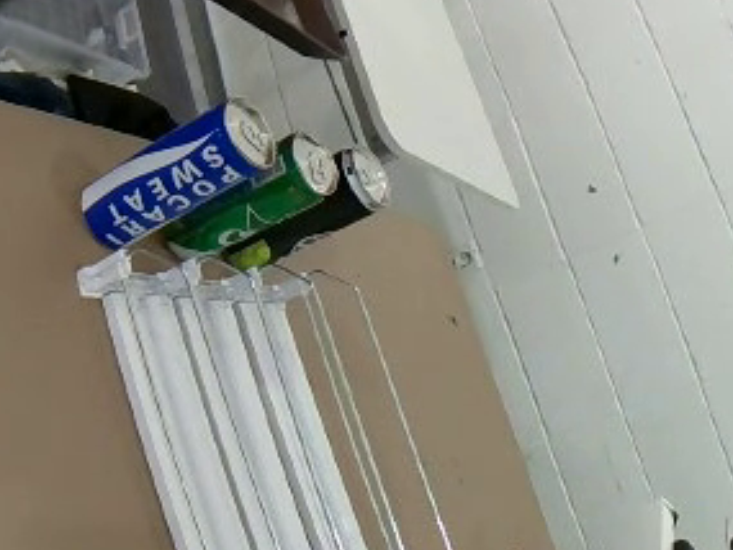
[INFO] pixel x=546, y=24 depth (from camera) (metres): 2.19
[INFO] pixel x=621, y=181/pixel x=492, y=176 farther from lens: pixel x=621, y=181
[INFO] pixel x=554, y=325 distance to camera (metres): 2.15
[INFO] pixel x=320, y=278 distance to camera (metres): 0.88
